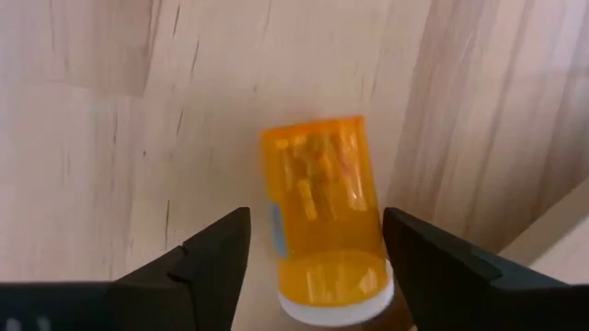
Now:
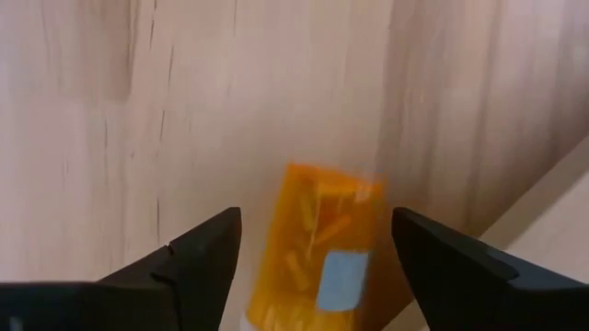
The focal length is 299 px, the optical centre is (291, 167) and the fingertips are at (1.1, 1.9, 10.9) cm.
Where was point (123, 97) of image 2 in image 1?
[138, 92]
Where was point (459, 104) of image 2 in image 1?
[476, 118]
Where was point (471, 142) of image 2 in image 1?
[479, 161]
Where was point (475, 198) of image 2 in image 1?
[474, 214]
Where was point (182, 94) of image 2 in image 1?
[205, 91]
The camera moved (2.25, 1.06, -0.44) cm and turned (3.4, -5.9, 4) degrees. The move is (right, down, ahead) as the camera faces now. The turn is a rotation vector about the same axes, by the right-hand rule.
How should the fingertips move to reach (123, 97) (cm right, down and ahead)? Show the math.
In image 1: (138, 92)
Lens distortion: small
Without the rotation = (138, 92) rotated by (-3.4, 5.9, -4) degrees = (173, 123)
Disparity in x = 173 - 123 = 50 px
Pixels from centre = 173 - 291 = -118 px
Depth = (focal length × move right - pixels from centre × move ahead) / disparity = (299 × 2.25 - (-118) × (-0.44)) / 50 = (672.75 - 51.92) / 50 = 620.83 / 50 = 12.4 cm
Right of the camera = (x - centre x) × depth / focal length = (123 - 291) × 12.4 / 299 = -7.0 cm
Down from the camera = (y - centre y) × depth / focal length = (97 - 167) × 12.4 / 299 = -2.9 cm
Offset = (right, down, depth) - fingertips = (-7.0, -2.9, 12.4) - (1.1, 1.9, 10.9) = (-8.1, -4.8, 1.5) cm
Would the fingertips close on that exact spot? no
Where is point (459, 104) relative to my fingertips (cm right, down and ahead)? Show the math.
In image 1: (476, 118)
Lens distortion: small
Without the rotation = (476, 118) rotated by (-3.4, 5.9, -4) degrees = (516, 119)
Disparity in x = 516 - 459 = 57 px
Pixels from centre = 516 - 291 = 225 px
Depth = (focal length × move right - pixels from centre × move ahead) / disparity = (299 × 2.25 - 225 × (-0.44)) / 57 = (672.75 - (-99)) / 57 = 771.75 / 57 = 13.5 cm
Right of the camera = (x - centre x) × depth / focal length = (459 - 291) × 13.5 / 299 = 7.6 cm
Down from the camera = (y - centre y) × depth / focal length = (104 - 167) × 13.5 / 299 = -2.8 cm
Offset = (right, down, depth) - fingertips = (7.6, -2.8, 13.5) - (1.1, 1.9, 10.9) = (6.5, -4.7, 2.6) cm
Would the fingertips close on that exact spot? no
